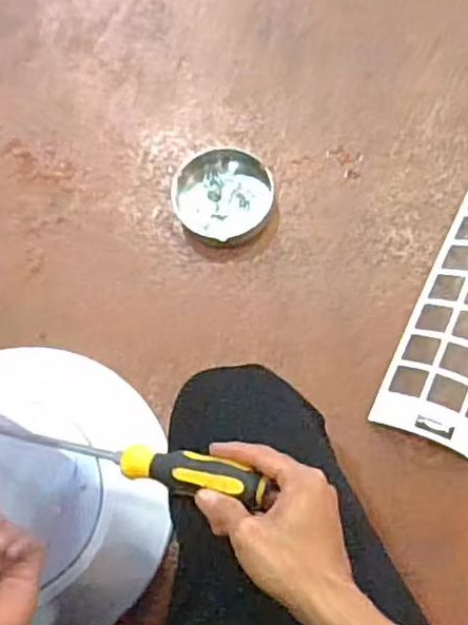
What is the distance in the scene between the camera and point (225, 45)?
96.0cm

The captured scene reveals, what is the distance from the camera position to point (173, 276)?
2.827ft

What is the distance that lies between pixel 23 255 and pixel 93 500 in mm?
320

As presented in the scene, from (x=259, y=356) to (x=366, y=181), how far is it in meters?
0.25

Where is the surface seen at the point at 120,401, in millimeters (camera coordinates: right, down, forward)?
(-124, 101, 783)

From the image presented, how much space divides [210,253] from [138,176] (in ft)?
0.45

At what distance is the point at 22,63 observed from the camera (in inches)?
37.65

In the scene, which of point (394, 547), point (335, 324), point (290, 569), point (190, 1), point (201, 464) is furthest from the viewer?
point (190, 1)

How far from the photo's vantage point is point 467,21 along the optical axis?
3.060 feet

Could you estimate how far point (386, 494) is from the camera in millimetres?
742

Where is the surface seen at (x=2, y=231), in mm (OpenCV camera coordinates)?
(-275, -92, 892)

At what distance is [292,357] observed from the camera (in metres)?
0.80

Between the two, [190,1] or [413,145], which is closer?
[413,145]

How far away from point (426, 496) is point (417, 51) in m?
0.57

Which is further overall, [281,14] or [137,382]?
[281,14]

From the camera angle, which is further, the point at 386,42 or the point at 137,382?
the point at 386,42

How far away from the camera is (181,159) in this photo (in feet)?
2.94

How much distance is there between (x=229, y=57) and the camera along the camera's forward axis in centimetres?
95.4

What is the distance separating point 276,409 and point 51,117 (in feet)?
1.77

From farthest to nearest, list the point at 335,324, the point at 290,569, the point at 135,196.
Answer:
the point at 135,196 > the point at 335,324 > the point at 290,569

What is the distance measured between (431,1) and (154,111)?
0.39 m

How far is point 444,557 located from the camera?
28.08 inches

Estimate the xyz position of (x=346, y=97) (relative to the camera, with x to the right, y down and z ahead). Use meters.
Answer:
(0.146, -0.269, 0.905)
